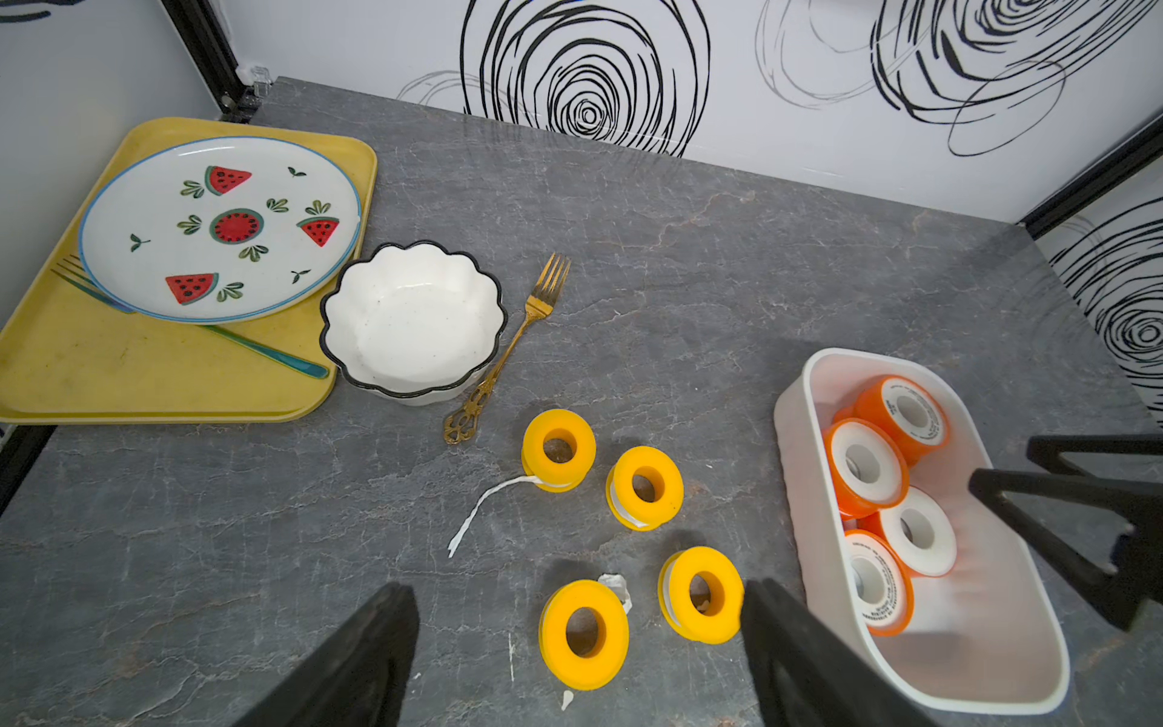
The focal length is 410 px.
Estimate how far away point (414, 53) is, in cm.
48.6
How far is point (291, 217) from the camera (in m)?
0.385
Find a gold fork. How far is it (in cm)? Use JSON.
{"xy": [541, 307], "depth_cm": 40.4}
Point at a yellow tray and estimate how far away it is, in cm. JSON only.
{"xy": [125, 378], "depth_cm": 30.3}
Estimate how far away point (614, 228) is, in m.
0.478
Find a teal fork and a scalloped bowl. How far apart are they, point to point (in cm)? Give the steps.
Teal fork: at (271, 352), depth ≈ 32.9 cm
Scalloped bowl: at (412, 322), depth ≈ 36.2 cm
Difference across the image ≈ 10.5 cm
Depth difference = 36.2 − 32.9 = 3.3 cm
Total distance = √(difference across the image² + depth difference²) = √(10.5² + 3.3²) = 11.0 cm
